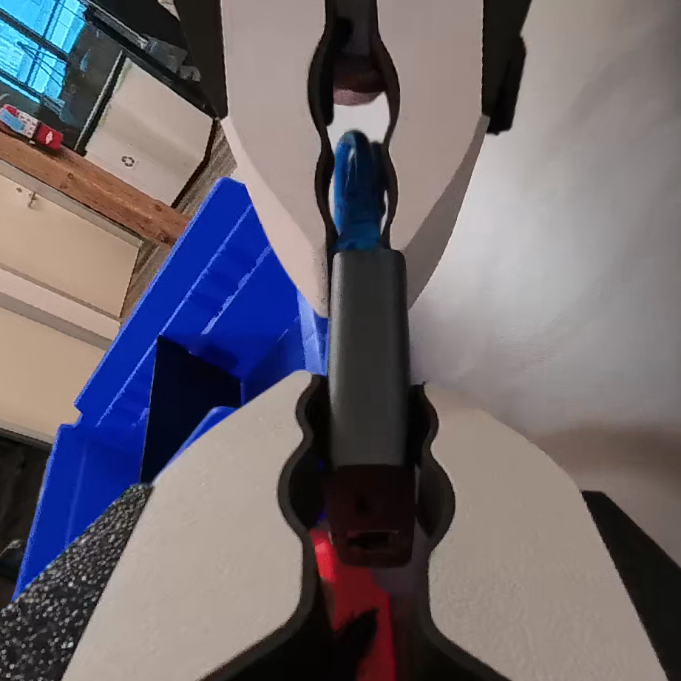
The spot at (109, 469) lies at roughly 20.5 inches from the camera.
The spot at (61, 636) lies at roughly 2.6 inches from the camera.
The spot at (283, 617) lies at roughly 2.7 inches from the camera.
